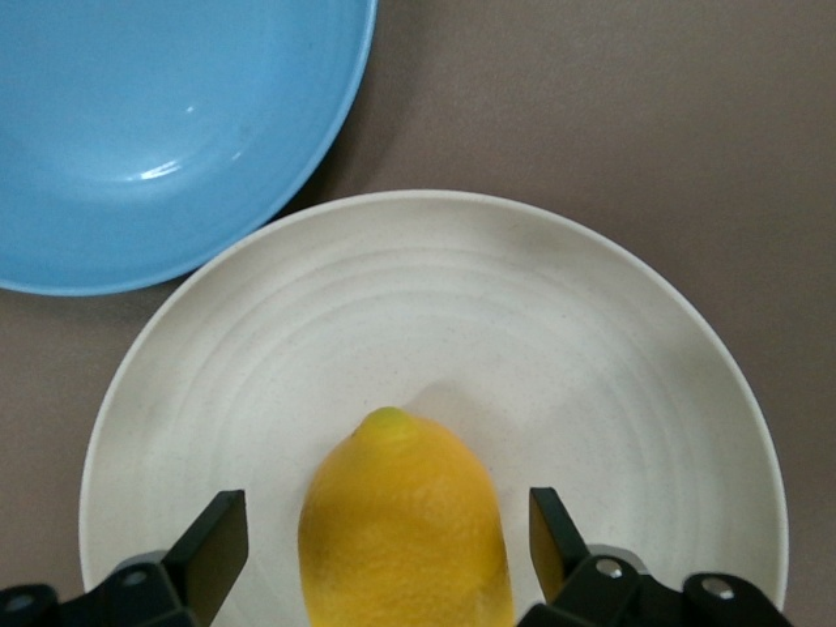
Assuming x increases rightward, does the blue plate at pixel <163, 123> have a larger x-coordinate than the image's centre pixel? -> No
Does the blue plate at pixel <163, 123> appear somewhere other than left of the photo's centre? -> No
